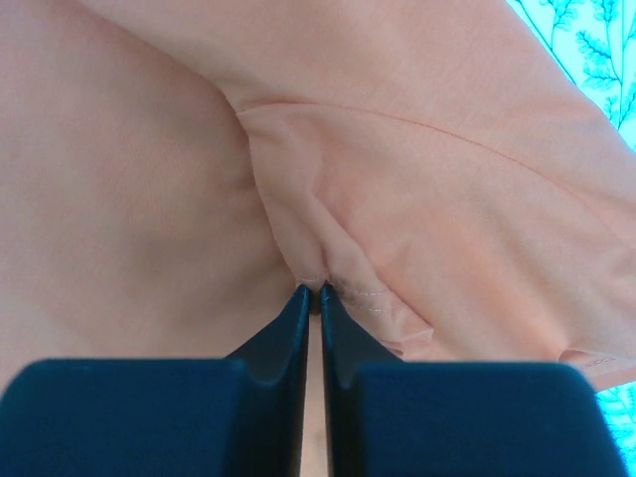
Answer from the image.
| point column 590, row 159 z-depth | 15.3 centimeters |
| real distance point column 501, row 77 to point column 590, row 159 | 5.4 centimeters |
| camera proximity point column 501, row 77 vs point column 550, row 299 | point column 501, row 77 |
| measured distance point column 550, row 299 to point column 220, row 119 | 15.7 centimeters |
